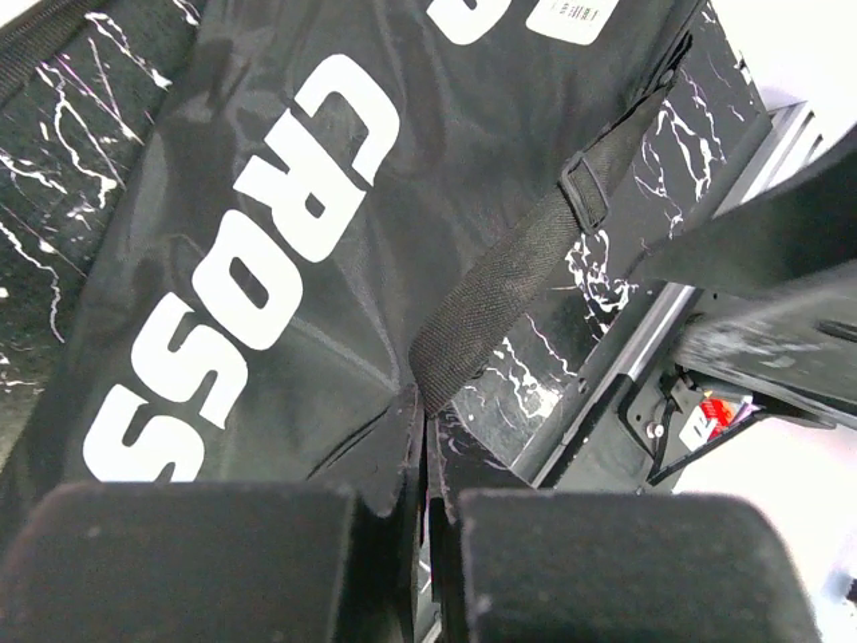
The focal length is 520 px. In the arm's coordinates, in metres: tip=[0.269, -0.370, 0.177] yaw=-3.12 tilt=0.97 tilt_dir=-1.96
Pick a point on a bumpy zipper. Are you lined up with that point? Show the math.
Bumpy zipper: at (34, 36)
Where the gripper would land if it went straight down: (278, 356)
Error right in the image ≈ -0.109 m
Error up in the image ≈ 0.143 m
Image right, in the arm's axes = (cos(yaw), sin(yaw)) = (cos(-3.12), sin(-3.12)) = (-1.000, -0.022)
Image up, in the arm's axes = (-sin(yaw), cos(yaw)) = (0.022, -1.000)
Move = error right · image right + error up · image up = -0.109 · (-1.000, -0.022) + 0.143 · (0.022, -1.000) = (0.112, -0.141) m
New position = tip + move = (0.269, -0.370) + (0.112, -0.141) = (0.381, -0.511) m
Distance to move = √(0.112² + (-0.141)²) = 0.180 m
Lined up (within 0.02 m)? 0.180 ≥ 0.02, so no
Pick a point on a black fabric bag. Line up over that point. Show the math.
Black fabric bag: at (343, 150)
Where the gripper would land if it went straight down: (278, 356)
Error right in the image ≈ 0.035 m
Error up in the image ≈ 0.118 m
Image right, in the arm's axes = (cos(yaw), sin(yaw)) = (cos(-3.12), sin(-3.12)) = (-1.000, -0.022)
Image up, in the arm's axes = (-sin(yaw), cos(yaw)) = (0.022, -1.000)
Move = error right · image right + error up · image up = 0.035 · (-1.000, -0.022) + 0.118 · (0.022, -1.000) = (-0.032, -0.119) m
New position = tip + move = (0.269, -0.370) + (-0.032, -0.119) = (0.237, -0.489) m
Distance to move = √((-0.032)² + (-0.119)²) = 0.123 m
Lined up already (within 0.02 m)? 0.123 ≥ 0.02, so no
